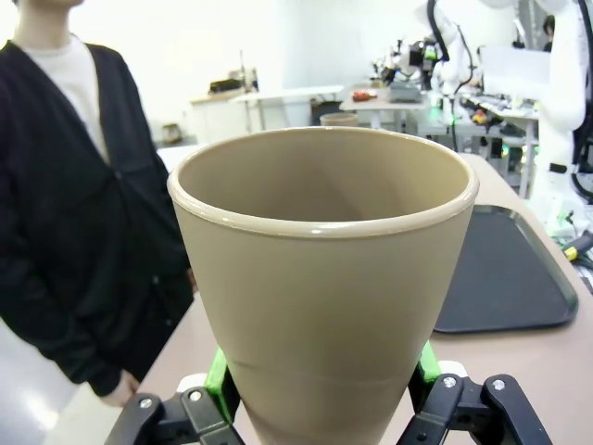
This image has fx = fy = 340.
Depth reading at the spot at pixel (180, 56)? Answer in a sentence. -> That's 451.7 cm.
What's the distance to the spot at pixel (223, 114) from the camera position? Tell me briefly. -> Estimated at 419.2 cm.
Which sits in front relative to the camera, the spot at pixel (156, 268) or the spot at pixel (102, 293)? Answer in a sentence. -> The nearer one is the spot at pixel (102, 293).
How far is the spot at pixel (510, 367) from me, looking through this camera? Tell me briefly. -> 29.5 cm from the camera.
Distance of the spot at pixel (248, 425) from the lens? Tell me briefly. -> Roughly 28.7 cm.
Could you estimate how far the spot at pixel (184, 176) is from the camera? Answer in a sentence. -> The camera is 8.8 cm from the spot at pixel (184, 176).
